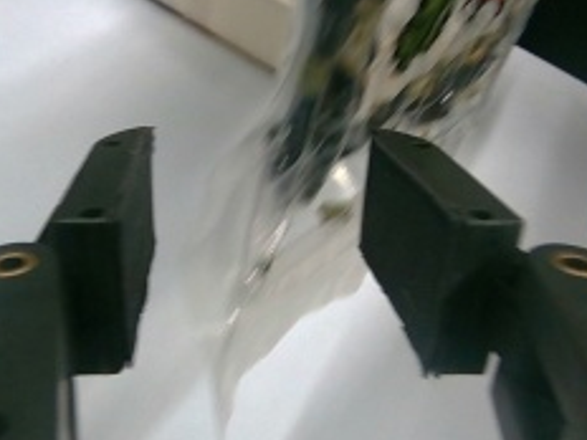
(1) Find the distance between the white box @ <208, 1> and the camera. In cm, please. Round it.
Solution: 33 cm
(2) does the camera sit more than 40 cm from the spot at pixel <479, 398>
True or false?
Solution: false
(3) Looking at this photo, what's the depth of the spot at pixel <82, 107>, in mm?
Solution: 280 mm
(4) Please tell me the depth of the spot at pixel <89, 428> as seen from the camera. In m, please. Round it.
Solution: 0.18 m
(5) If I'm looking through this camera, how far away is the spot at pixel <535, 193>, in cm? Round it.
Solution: 36 cm
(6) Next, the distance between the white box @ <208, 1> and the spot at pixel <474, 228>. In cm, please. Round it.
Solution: 31 cm
